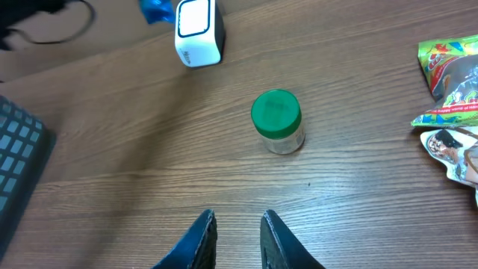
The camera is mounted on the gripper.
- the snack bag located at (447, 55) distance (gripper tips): 15.2 inches
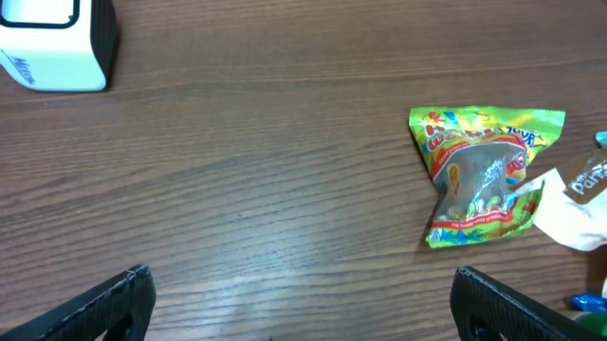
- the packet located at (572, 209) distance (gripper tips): 13.5 inches
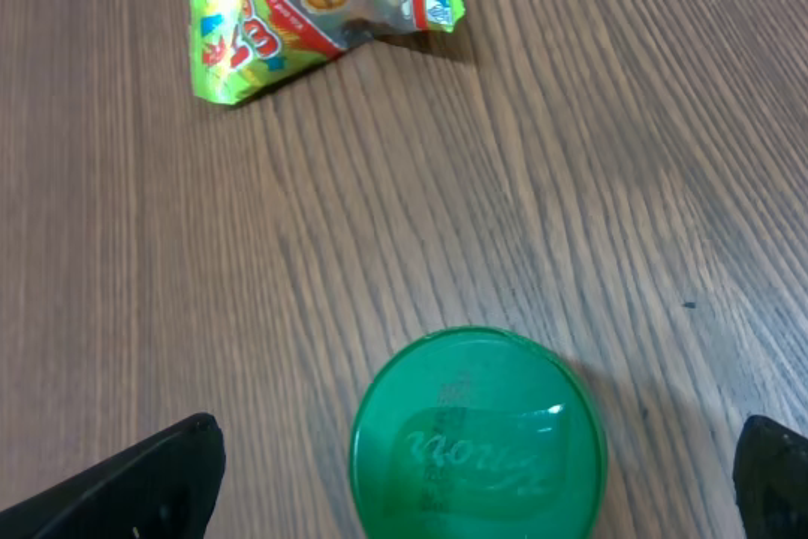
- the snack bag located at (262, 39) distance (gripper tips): 9.4 inches
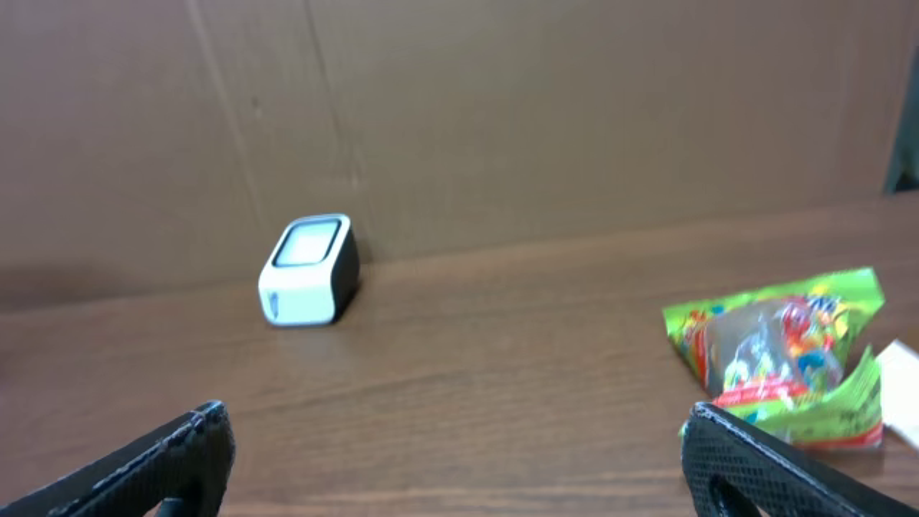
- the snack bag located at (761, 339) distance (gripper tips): 10.4 inches
